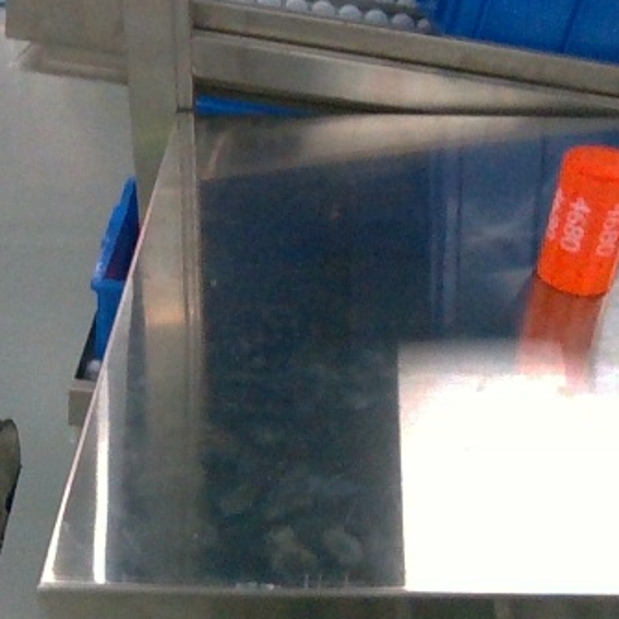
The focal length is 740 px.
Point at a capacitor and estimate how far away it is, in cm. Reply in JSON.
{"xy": [590, 218], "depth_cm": 43.9}
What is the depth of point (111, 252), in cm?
106.0
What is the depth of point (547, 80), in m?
0.80
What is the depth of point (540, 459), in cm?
34.5
